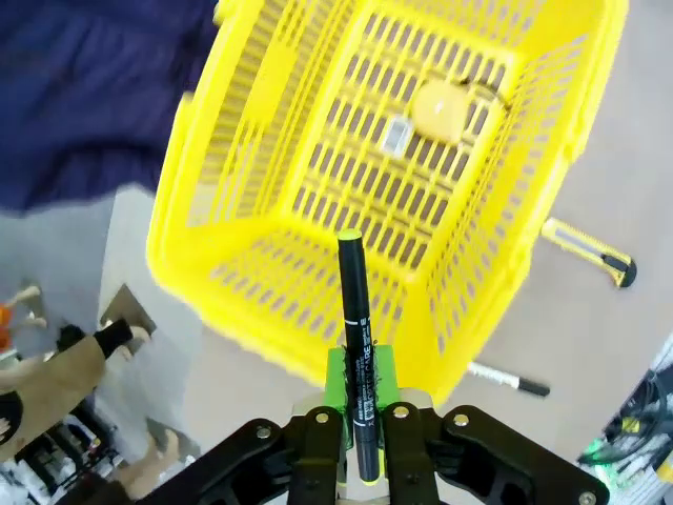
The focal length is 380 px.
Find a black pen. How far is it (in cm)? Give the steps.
Position in the image: (357, 338)
Opposite edges: (345, 358), (374, 355)
Apparent span = √((374 - 345)² + (358 - 355)²) = 29 px
Real span ≈ 1.0 cm
Distance = focal length × real span / apparent span = 380 × 1.0 / 29 = 13.1 cm
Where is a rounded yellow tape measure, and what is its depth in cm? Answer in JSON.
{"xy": [440, 112], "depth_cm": 35.3}
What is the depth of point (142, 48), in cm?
32.5
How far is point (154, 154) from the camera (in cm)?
50.2
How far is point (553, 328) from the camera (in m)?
0.401
